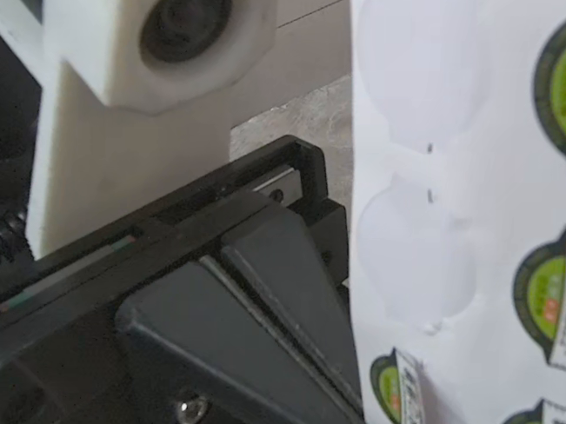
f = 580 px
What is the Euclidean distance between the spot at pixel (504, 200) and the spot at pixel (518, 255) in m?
0.008
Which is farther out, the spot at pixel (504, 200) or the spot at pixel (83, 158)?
spot at pixel (83, 158)
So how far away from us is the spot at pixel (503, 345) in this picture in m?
0.083
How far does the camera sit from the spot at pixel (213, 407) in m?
0.144
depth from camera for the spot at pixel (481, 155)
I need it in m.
0.073
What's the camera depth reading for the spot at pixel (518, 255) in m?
0.075
